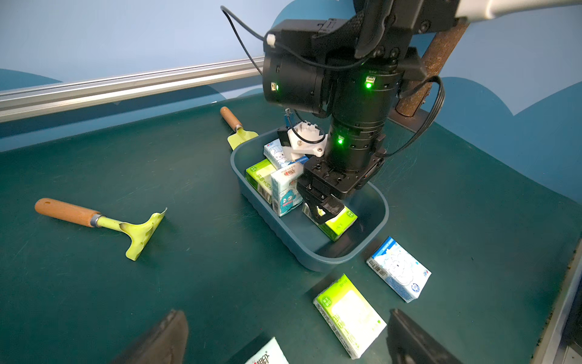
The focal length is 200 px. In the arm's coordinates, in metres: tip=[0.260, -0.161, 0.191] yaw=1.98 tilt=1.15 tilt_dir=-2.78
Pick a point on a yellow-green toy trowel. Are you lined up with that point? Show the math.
Yellow-green toy trowel: pixel (229, 116)
Spot straight below the gripper: (271, 345)
Error right in the picture ~ -0.110 m
Error up in the picture ~ 0.382 m
Picture right, in the arm's axes = (cos(yaw), sin(yaw)) = (cos(1.98), sin(1.98)) = (-0.398, 0.917)
Picture up, in the arm's axes = (-sin(yaw), cos(yaw)) = (-0.917, -0.398)
Move = error right * picture right + error up * picture up = -0.110 * (-0.398, 0.917) + 0.382 * (-0.917, -0.398) = (-0.307, -0.253) m
Goal = tip + move = (0.260, -0.161) + (-0.307, -0.253) = (-0.047, -0.414) m
Distance to move = sqrt((-0.307)**2 + (-0.253)**2) = 0.398 m
Lined up (within 0.02 m)? 0.398 >= 0.02, so no
